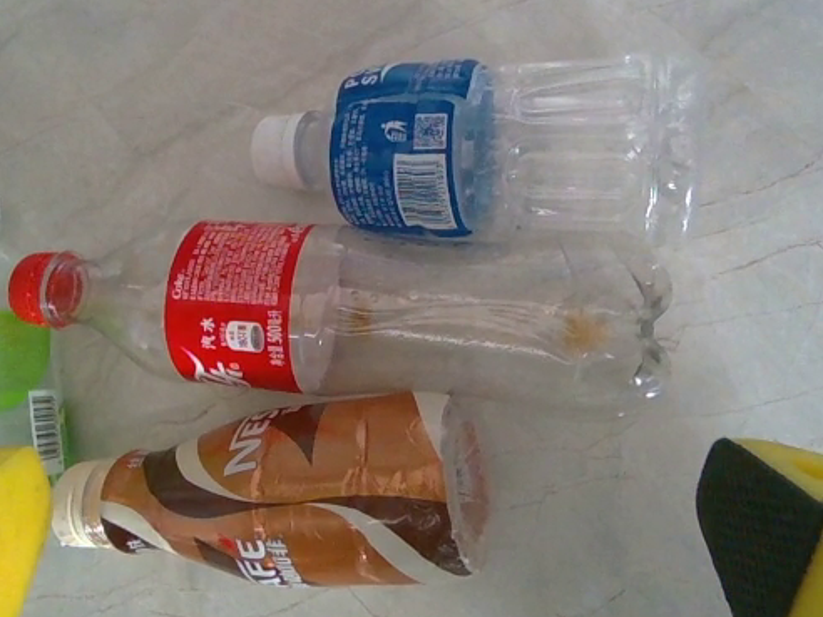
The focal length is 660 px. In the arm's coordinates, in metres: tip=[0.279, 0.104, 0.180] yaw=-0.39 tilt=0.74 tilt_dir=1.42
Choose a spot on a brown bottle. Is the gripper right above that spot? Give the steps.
Brown bottle: at (280, 495)
Spot straight below the gripper: (453, 434)
Offset right in the picture ~ -0.054 m
Offset up in the picture ~ -0.018 m
Picture right, in the arm's axes = (cos(yaw), sin(yaw)) = (cos(-0.39), sin(-0.39)) = (0.925, -0.380)
Picture up, in the arm's axes = (-sin(yaw), cos(yaw)) = (0.380, 0.925)
Move = offset right * picture right + offset up * picture up = -0.054 * (0.925, -0.380) + (-0.018) * (0.380, 0.925) = (-0.057, 0.004) m
Target = tip + move = (0.279, 0.104) + (-0.057, 0.004) = (0.222, 0.108) m
Distance to move = sqrt((-0.057)**2 + 0.004**2) = 0.057 m
Lined up (within 0.02 m)? 0.057 >= 0.02, so no
